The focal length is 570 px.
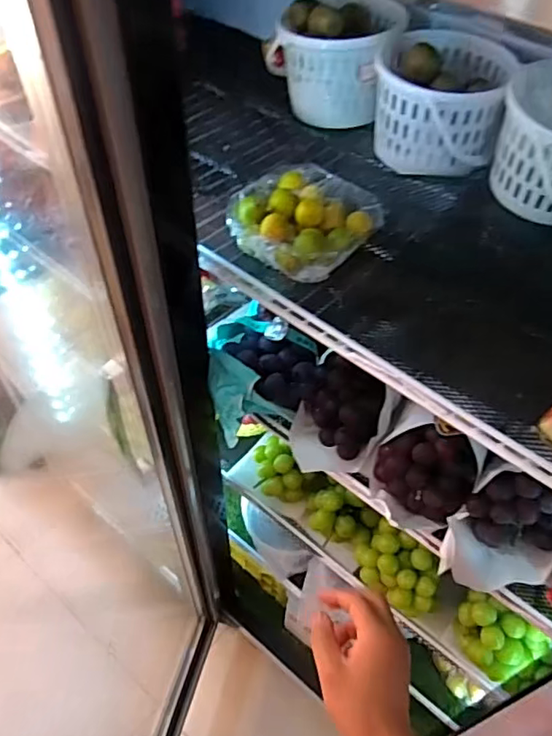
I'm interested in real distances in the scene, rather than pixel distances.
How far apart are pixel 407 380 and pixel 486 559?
0.853ft

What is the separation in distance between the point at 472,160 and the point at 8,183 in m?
0.798

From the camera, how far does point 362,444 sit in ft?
2.315

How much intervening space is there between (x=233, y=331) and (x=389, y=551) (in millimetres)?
389

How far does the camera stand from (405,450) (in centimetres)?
65.5

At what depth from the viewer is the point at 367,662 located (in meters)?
0.447

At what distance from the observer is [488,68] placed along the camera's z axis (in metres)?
0.796

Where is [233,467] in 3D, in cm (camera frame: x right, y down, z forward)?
(-7.4, 17.5, 99.4)

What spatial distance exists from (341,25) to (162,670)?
1398 mm

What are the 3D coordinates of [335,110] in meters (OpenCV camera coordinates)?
(0.085, -0.368, 0.844)

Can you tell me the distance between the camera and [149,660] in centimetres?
141.9

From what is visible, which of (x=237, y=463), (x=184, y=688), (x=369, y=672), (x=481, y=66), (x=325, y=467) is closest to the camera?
(x=369, y=672)

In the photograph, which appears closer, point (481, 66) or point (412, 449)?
point (412, 449)

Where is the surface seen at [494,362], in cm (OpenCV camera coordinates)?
(22.0, -0.4, 57.3)

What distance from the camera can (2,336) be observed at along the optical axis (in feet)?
4.220

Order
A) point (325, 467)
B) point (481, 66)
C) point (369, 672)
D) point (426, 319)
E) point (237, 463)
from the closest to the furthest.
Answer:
point (369, 672) < point (426, 319) < point (325, 467) < point (481, 66) < point (237, 463)

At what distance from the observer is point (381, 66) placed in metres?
0.742

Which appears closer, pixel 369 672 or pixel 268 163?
pixel 369 672

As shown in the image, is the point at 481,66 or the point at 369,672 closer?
the point at 369,672

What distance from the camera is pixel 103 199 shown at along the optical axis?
50.5 centimetres

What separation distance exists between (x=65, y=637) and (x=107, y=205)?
56.43 inches

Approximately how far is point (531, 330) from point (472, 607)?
39.8 centimetres

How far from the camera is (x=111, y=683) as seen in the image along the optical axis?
1453 mm
